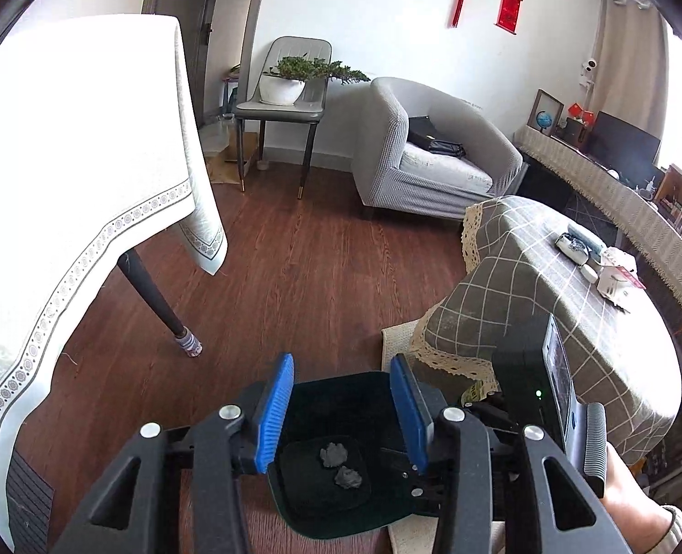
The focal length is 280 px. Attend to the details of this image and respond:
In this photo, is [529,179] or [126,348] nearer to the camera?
[126,348]

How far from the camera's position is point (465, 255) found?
1.388 feet

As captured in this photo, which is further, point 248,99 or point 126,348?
point 248,99

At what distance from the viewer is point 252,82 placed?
1302 millimetres

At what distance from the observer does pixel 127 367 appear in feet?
1.837

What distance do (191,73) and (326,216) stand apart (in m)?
1.969

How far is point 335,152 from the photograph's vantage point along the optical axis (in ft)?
5.296

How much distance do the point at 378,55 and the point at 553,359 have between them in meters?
1.696

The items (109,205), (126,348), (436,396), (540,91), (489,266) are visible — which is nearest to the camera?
(436,396)

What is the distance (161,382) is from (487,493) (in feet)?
2.438

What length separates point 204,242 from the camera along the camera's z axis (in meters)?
0.431

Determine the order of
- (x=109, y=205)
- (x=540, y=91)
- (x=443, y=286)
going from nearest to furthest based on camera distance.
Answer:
(x=109, y=205) < (x=443, y=286) < (x=540, y=91)

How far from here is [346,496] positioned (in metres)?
0.452

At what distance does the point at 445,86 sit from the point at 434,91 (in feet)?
0.382

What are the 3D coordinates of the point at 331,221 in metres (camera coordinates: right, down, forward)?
(-0.040, -0.246, 1.225)

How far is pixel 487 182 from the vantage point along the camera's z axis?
1115 mm

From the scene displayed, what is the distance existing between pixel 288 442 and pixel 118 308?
2.187 feet

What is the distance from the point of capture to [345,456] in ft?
1.649

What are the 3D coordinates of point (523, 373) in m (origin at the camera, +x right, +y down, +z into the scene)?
(0.084, 0.044, 0.104)

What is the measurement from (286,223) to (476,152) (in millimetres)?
1006

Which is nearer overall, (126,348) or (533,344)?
(533,344)

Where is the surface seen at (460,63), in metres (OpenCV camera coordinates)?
(0.694, -1.267, 1.182)

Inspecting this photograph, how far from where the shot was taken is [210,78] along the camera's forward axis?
1937 mm
